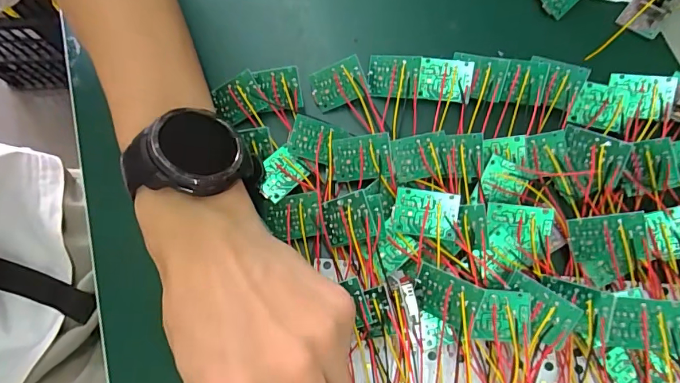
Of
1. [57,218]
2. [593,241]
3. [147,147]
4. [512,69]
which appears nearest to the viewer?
[147,147]

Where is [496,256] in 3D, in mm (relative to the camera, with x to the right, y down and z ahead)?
(87, 36, 239)

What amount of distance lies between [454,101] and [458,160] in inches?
1.70

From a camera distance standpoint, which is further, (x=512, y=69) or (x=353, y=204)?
(x=512, y=69)

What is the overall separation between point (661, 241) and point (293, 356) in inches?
8.31

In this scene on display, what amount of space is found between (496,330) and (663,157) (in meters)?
0.132

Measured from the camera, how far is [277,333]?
0.579 ft

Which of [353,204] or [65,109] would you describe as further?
[65,109]

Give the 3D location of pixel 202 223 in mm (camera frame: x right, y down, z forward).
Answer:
(-67, 16, 209)

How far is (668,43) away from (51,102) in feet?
4.477

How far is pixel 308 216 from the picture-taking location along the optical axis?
253mm

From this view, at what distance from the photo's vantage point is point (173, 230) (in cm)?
20.5

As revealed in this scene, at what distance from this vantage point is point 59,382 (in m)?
0.367

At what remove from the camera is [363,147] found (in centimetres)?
25.5

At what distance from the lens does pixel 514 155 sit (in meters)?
0.254

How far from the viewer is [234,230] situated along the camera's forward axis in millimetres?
213

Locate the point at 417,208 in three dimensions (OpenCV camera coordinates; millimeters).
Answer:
(44, 10, 241)

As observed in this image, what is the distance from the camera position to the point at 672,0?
0.288 metres

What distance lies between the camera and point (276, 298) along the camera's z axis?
0.627 ft

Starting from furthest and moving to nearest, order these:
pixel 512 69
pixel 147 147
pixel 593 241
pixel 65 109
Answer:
pixel 65 109 > pixel 512 69 > pixel 593 241 > pixel 147 147

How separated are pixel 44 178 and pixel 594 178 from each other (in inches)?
17.71

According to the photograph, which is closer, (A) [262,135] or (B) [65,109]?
(A) [262,135]

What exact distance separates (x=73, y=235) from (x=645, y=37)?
0.484 meters
